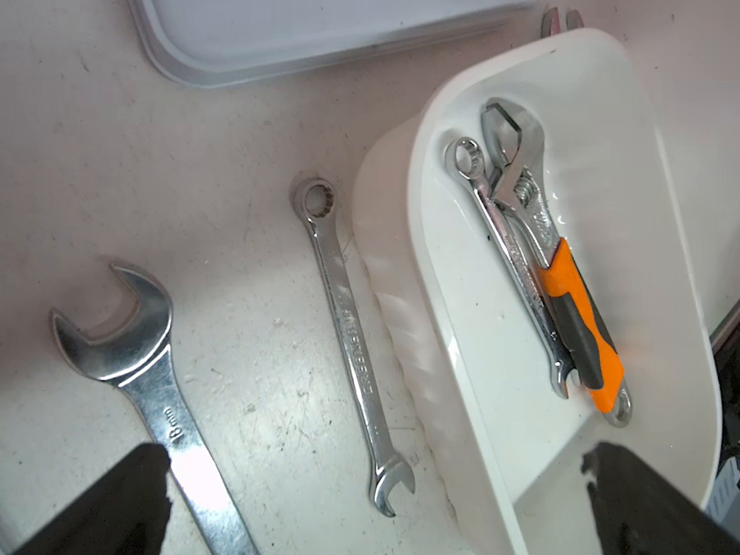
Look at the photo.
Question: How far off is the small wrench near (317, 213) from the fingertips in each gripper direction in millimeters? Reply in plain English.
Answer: Travel 26 mm to the left, 3 mm up and 112 mm forward.

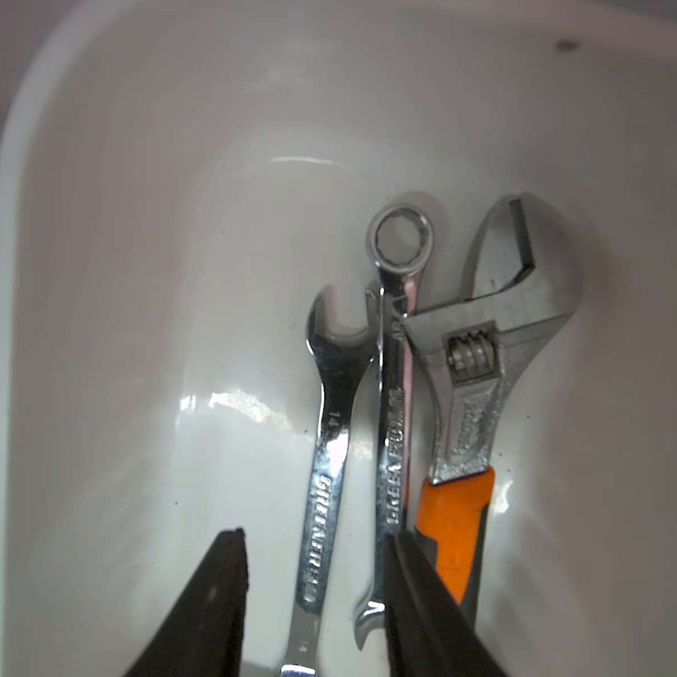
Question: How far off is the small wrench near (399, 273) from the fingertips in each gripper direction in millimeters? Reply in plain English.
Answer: Travel 25 mm to the right, 46 mm up and 69 mm forward.

